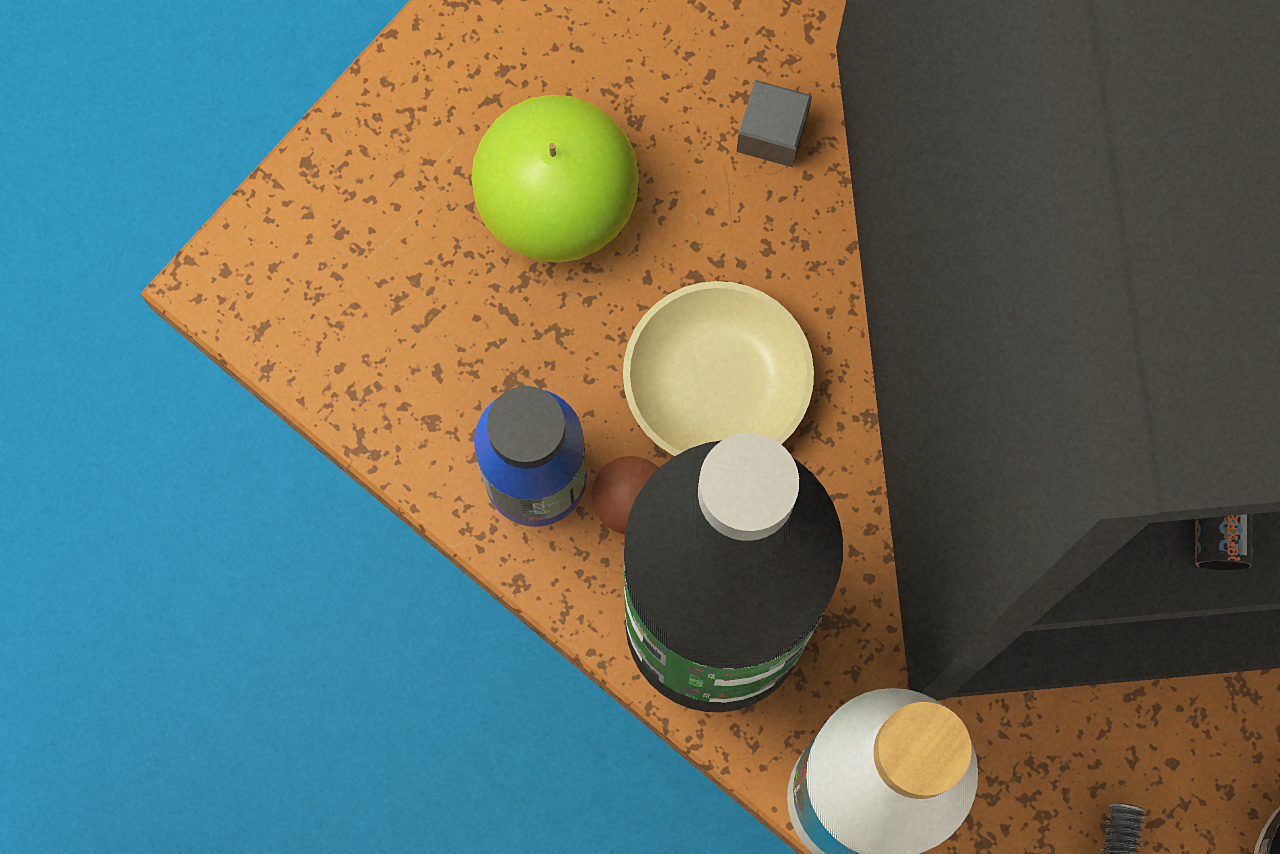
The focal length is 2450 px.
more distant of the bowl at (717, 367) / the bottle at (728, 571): The bowl.
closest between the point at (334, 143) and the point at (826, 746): The point at (826, 746).
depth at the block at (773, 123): 41.3 inches.
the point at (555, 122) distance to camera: 39.7 inches.
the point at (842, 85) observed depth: 42.2 inches.
